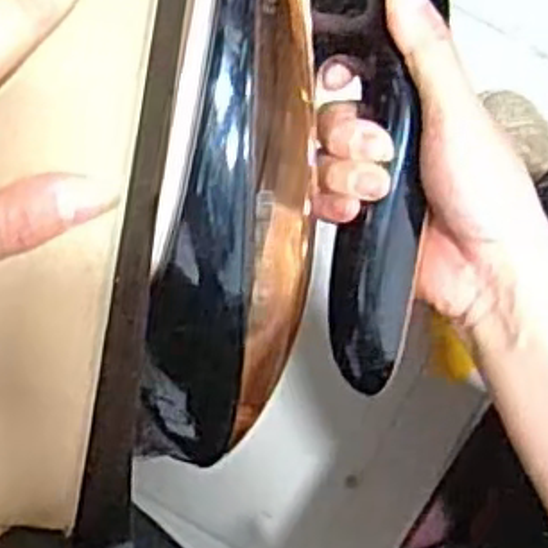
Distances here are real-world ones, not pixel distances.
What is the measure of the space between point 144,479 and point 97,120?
0.785m

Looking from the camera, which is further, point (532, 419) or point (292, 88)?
point (532, 419)

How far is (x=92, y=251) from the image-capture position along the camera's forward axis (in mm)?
322

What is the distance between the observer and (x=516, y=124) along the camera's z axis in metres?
0.989

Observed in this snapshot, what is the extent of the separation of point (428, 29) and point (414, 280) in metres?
0.103

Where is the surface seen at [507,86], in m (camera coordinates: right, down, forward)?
(0.249, -0.199, 1.049)

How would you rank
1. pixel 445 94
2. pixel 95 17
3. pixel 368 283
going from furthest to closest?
pixel 368 283, pixel 445 94, pixel 95 17

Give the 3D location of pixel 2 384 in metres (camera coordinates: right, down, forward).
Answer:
(-0.084, 0.034, 0.320)

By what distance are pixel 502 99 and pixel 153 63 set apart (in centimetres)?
71.7

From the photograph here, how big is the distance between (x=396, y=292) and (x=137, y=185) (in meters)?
0.135

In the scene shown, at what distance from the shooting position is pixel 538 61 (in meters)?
1.048

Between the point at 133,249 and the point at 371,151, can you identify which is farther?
the point at 371,151

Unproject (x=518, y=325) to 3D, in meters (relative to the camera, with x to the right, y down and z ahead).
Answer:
(0.097, 0.020, 0.396)

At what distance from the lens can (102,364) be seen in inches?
13.08

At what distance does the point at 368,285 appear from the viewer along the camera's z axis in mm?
418

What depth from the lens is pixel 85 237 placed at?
0.322 metres

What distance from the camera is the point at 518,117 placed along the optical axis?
987 mm

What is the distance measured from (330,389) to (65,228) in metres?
0.740

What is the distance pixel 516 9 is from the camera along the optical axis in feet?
3.456

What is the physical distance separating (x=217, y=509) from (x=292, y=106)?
774 millimetres

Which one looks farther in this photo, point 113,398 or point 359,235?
point 359,235

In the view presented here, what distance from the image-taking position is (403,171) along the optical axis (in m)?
0.407

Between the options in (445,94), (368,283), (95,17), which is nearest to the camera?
(95,17)
